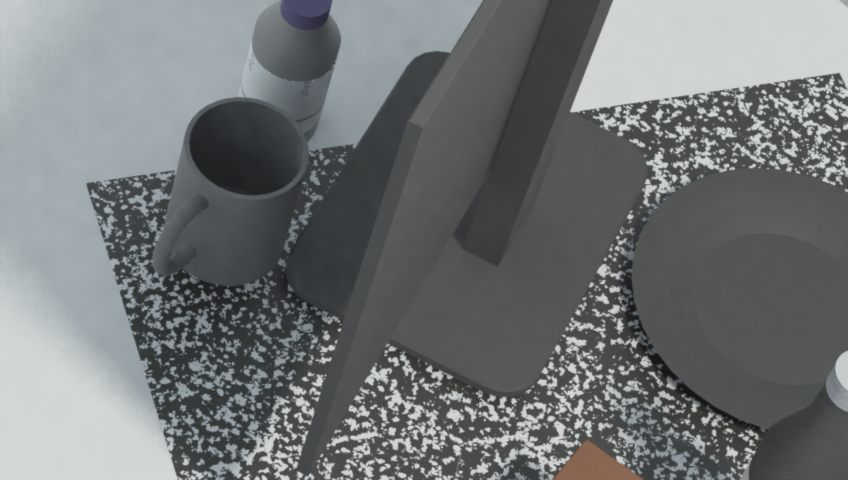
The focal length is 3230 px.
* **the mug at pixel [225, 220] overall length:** 0.12 m
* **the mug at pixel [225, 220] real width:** 0.07 m
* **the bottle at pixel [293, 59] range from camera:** 1.95 m
